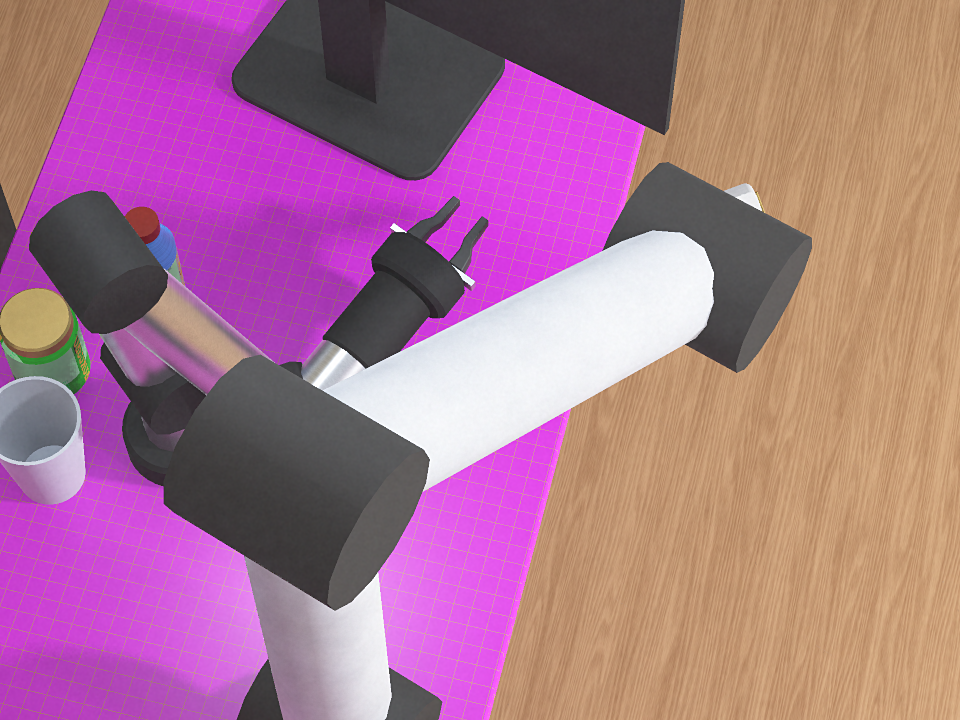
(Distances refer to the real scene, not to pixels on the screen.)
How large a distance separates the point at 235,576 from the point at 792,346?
1253 millimetres

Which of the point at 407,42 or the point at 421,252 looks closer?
the point at 421,252

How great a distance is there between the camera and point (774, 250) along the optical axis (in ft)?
5.286

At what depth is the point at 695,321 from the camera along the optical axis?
160.5cm

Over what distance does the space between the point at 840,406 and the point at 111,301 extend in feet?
4.911

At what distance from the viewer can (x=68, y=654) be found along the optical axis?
6.266 ft

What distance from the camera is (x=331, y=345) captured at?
1.946 m

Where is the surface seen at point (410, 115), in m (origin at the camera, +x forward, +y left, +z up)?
(2.146, 0.065, 0.227)

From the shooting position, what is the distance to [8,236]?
301.1 cm

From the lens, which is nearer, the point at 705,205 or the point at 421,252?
the point at 705,205

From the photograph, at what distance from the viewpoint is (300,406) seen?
4.472 ft

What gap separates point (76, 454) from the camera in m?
1.915

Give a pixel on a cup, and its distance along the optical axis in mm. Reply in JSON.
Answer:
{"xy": [39, 435], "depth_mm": 1979}

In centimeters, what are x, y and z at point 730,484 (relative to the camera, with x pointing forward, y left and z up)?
(292.5, -31.7, -15.8)

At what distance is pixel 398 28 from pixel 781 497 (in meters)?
0.986

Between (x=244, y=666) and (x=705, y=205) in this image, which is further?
(x=244, y=666)

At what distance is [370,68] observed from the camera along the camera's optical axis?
210.4 centimetres

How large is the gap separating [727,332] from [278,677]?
1.301 feet
